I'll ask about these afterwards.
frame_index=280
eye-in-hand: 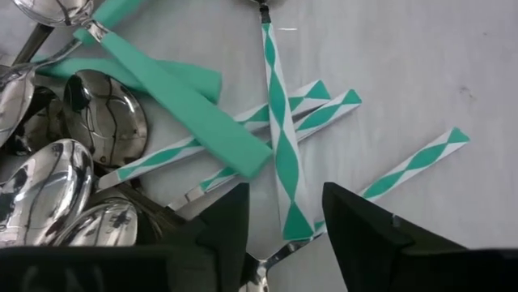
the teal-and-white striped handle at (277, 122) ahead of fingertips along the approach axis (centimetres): 3
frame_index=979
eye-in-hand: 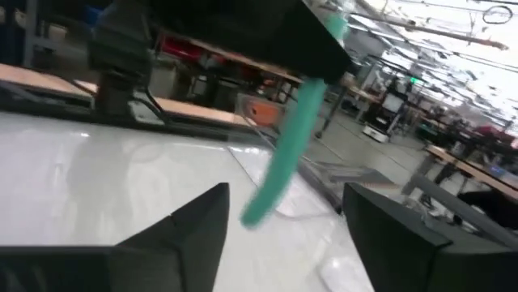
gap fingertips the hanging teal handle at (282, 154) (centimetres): 2
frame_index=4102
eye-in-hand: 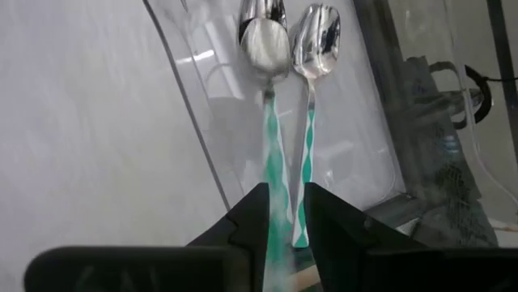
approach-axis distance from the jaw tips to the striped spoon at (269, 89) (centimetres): 13
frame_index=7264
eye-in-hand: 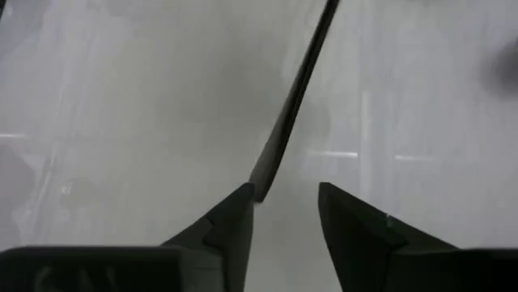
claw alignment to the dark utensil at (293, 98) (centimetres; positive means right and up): [1, 2]
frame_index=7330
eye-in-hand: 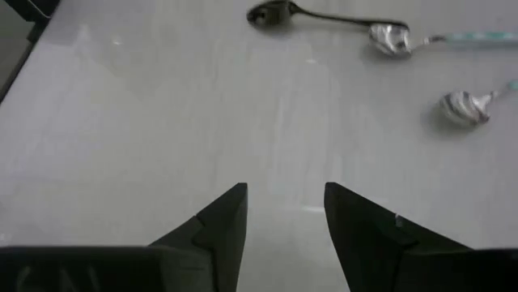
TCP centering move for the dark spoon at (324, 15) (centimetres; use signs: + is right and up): [5, 9]
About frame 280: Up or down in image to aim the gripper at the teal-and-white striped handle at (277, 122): up
